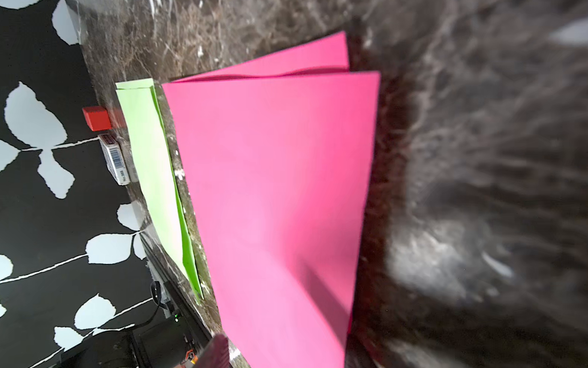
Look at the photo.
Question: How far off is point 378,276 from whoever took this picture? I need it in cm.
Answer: approx. 8.1 cm

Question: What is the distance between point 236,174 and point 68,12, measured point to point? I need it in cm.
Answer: approx. 56.6 cm

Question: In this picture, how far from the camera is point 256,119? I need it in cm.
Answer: approx. 10.1 cm

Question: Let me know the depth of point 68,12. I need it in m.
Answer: approx. 0.446 m

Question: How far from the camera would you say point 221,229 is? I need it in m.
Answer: approx. 0.163 m

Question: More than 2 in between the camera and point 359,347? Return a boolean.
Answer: true

